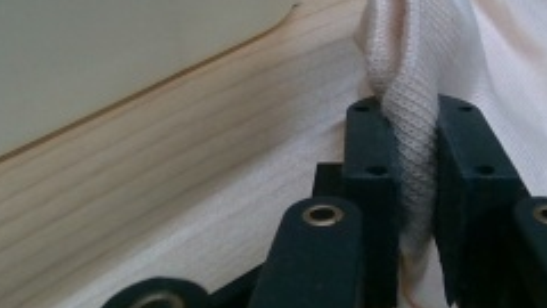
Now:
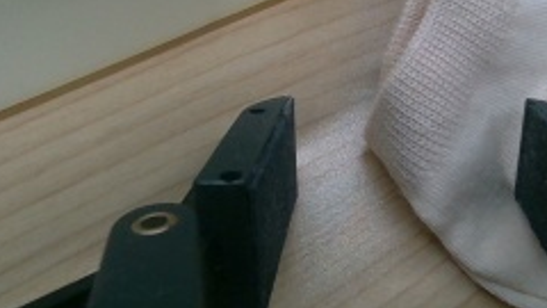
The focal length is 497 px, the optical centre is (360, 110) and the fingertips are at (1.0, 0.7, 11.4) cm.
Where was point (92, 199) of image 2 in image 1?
[94, 220]
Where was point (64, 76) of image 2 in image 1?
[63, 121]
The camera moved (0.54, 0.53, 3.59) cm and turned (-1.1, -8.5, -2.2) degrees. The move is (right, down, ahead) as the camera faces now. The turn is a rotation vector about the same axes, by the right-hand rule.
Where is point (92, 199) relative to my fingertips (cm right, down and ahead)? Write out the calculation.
Match in image 1: (94, 220)
Lens distortion: small
With the camera's turn undone = (94, 220) rotated by (1.1, 8.5, 2.2) degrees = (180, 195)
Disparity in x = 180 − 92 = 88 px
Pixels from centre = 180 − 360 = -180 px
Depth = (focal length × move right − pixels from centre × move ahead) ÷ disparity = (497 × 0.54 − (-180) × 3.59) ÷ 88 = (268.38 − (-646.2)) ÷ 88 = 914.58 ÷ 88 = 10.4 cm
Right of the camera = (x − centre x) × depth ÷ focal length = (92 − 360) × 10.4 ÷ 497 = -5.6 cm
Down from the camera = (y − centre y) × depth ÷ focal length = (199 − 110) × 10.4 ÷ 497 = 1.9 cm
From the fingertips = (right, down, depth) − fingertips = (-5.6, 1.9, 10.4) − (1.0, 0.7, 11.4) = (-6.6, 1.2, -1.0) cm
Is that point where the fingertips would close? no
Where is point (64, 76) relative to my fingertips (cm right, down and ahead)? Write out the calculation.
Match in image 1: (63, 121)
Lens distortion: small
With the camera's turn undone = (63, 121) rotated by (1.1, 8.5, 2.2) degrees = (156, 102)
Disparity in x = 156 − 64 = 92 px
Pixels from centre = 156 − 360 = -204 px
Depth = (focal length × move right − pixels from centre × move ahead) ÷ disparity = (497 × 0.54 − (-204) × 3.59) ÷ 92 = (268.38 − (-732.36)) ÷ 92 = 1000.74 ÷ 92 = 10.9 cm
Right of the camera = (x − centre x) × depth ÷ focal length = (64 − 360) × 10.9 ÷ 497 = -6.5 cm
Down from the camera = (y − centre y) × depth ÷ focal length = (76 − 110) × 10.9 ÷ 497 = -0.7 cm
From the fingertips = (right, down, depth) − fingertips = (-6.5, -0.7, 10.9) − (1.0, 0.7, 11.4) = (-7.5, -1.4, -0.5) cm
Is that point where the fingertips would close? no
